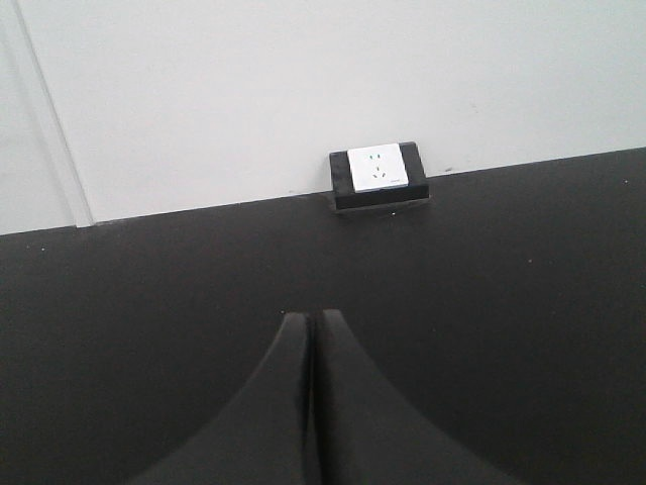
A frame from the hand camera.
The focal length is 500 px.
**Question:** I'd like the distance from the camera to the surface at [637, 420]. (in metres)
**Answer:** 0.366 metres

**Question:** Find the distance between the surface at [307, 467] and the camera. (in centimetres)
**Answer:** 37.0 centimetres

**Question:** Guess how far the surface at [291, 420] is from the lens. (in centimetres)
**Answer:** 7.2 centimetres

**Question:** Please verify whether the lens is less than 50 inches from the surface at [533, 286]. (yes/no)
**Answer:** yes

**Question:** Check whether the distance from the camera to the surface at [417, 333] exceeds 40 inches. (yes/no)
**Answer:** no

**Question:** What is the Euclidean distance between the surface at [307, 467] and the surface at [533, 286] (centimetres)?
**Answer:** 31.1 centimetres

